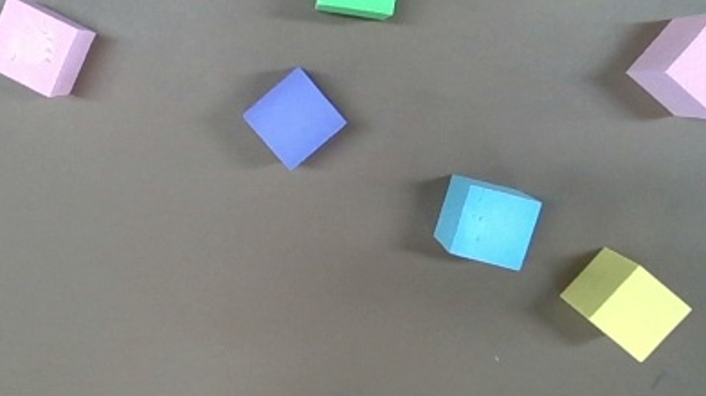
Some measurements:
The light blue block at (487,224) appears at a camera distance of 57 cm.
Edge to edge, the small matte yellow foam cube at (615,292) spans 6 cm.
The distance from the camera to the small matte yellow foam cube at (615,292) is 57 cm.
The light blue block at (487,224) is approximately 8 cm in width.
